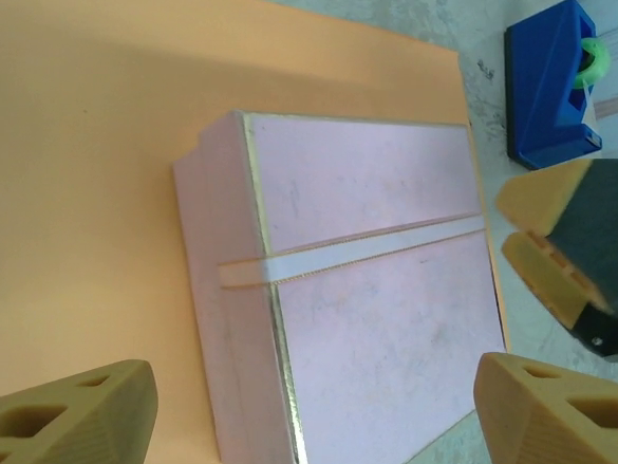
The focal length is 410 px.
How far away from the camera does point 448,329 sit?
200mm

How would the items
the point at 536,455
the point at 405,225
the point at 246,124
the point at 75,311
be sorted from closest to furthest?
the point at 536,455 < the point at 246,124 < the point at 75,311 < the point at 405,225

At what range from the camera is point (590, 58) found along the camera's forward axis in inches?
15.32

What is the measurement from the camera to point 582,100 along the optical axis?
0.401 m

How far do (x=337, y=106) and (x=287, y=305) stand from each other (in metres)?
0.166

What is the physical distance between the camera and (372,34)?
0.298m

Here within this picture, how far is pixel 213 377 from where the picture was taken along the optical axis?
185 mm

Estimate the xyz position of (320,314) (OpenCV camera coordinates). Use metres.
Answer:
(0.004, 0.030, 0.152)

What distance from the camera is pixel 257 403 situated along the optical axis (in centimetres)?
15.6

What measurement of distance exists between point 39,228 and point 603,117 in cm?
77.9

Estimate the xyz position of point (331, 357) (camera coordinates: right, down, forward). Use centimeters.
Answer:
(0.8, 4.6, 15.3)

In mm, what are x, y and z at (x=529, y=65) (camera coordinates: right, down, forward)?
(223, -169, 409)

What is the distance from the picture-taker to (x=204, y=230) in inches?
6.83

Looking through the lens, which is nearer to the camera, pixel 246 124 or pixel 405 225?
pixel 246 124

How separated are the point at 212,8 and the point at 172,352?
0.176 m

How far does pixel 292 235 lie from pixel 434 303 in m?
0.088

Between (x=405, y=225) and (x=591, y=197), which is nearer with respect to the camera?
(x=591, y=197)

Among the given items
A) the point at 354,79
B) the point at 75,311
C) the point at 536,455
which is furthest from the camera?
the point at 354,79

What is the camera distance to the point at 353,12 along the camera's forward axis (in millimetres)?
288

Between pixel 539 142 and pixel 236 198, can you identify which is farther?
pixel 539 142

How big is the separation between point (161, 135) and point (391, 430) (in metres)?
0.164

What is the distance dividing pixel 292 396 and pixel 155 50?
16.7 centimetres

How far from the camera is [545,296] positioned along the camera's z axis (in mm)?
253
